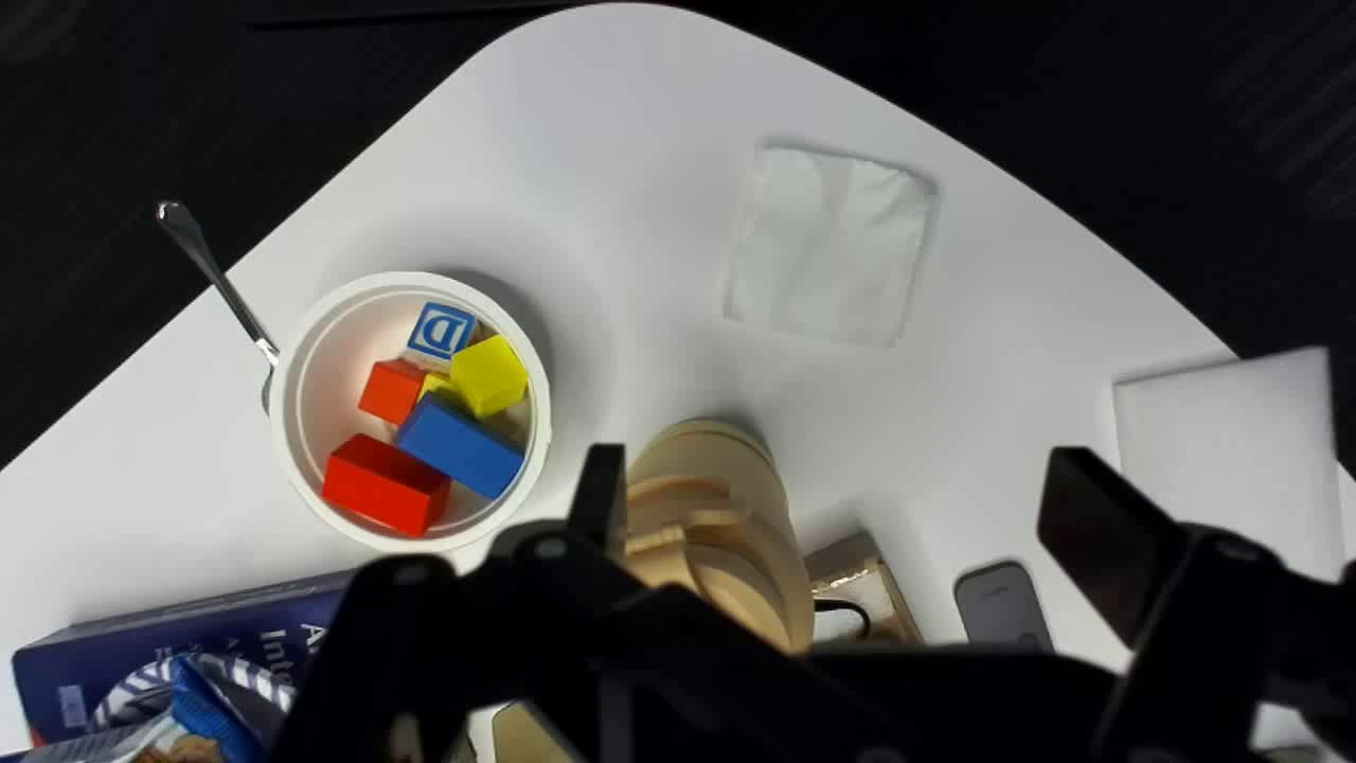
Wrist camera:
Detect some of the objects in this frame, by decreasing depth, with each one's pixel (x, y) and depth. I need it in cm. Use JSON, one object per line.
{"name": "metal spoon", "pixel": [173, 216], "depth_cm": 49.5}
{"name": "blue book", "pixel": [59, 677], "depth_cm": 46.7}
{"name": "small wooden box", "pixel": [852, 569], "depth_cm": 45.7}
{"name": "white napkin", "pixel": [828, 247], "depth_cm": 45.7}
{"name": "white foam block", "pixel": [1247, 447], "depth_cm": 45.4}
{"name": "blue wooden block", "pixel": [441, 331], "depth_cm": 45.3}
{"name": "red wooden block", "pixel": [392, 389], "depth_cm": 45.2}
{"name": "white bowl", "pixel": [318, 382], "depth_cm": 44.5}
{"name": "yellow wooden block", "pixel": [486, 377], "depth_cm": 44.1}
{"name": "red wooden block", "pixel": [367, 476], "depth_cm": 43.5}
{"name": "blue wooden block", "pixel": [435, 433], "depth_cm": 43.3}

